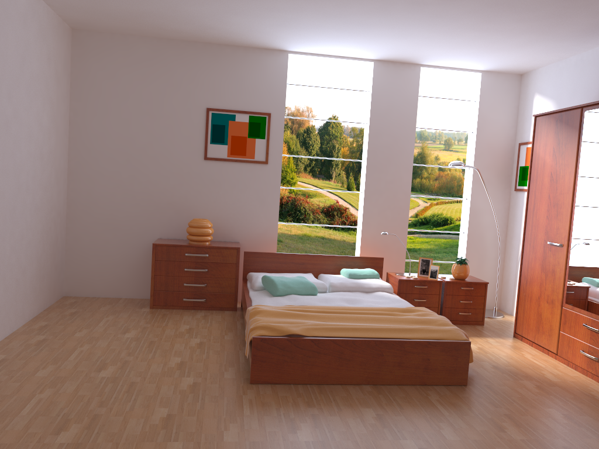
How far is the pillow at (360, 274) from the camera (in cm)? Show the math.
Opposite edges: (340, 274), (379, 273)
Real size: about 37.7 cm
Apparent size = sqrt((379 - 340)^2 + (274 - 273)^2) = 39 px
Focal length: about 520 px
Distance from the camera = focal length * real size / apparent size = 520 * 37.7 / 39 = 502.7 cm
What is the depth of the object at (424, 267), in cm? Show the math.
Opposite edges: (426, 257), (423, 277)
Real size: about 19.6 cm
Apparent size = sqrt((426 - 423)^2 + (277 - 257)^2) = 20 px
Distance from the camera = focal length * real size / apparent size = 520 * 19.6 / 20 = 509.6 cm
